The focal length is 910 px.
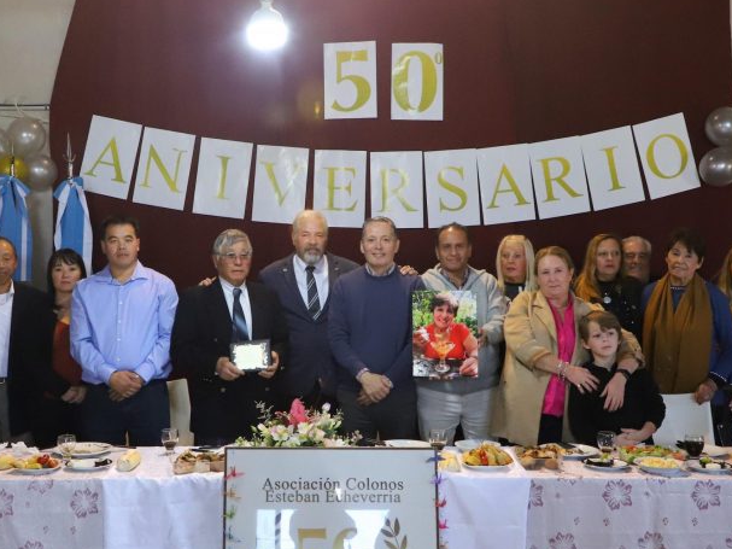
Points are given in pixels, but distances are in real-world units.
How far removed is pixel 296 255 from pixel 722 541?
7.91 feet

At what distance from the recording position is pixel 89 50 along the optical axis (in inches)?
232

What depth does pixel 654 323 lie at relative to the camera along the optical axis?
4801 mm

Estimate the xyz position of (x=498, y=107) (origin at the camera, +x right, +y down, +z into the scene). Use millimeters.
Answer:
(842, -1064, 5937)

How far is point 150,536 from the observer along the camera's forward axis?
3.29m

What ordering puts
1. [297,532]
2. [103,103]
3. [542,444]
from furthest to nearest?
[103,103] → [542,444] → [297,532]

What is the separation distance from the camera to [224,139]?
5.87 metres

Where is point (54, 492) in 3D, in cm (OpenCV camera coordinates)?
(-115, 81, 327)

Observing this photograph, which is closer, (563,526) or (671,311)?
(563,526)

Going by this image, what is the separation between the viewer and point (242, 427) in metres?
4.37

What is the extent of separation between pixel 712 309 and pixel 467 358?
1.38m

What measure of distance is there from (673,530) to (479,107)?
128 inches

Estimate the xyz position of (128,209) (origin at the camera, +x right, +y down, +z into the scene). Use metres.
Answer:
(-1.55, -0.42, 5.85)

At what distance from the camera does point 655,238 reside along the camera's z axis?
596cm

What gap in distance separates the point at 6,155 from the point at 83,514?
3.06 m

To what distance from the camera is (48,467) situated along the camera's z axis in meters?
3.34

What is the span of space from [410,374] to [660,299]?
1.41 m

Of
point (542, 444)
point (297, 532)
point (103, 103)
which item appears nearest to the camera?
point (297, 532)

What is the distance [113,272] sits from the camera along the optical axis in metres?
4.35

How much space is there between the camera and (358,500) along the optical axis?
10.5 feet

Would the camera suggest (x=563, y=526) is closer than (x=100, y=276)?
Yes

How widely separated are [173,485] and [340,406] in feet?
4.44

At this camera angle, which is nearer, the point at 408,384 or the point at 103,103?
the point at 408,384
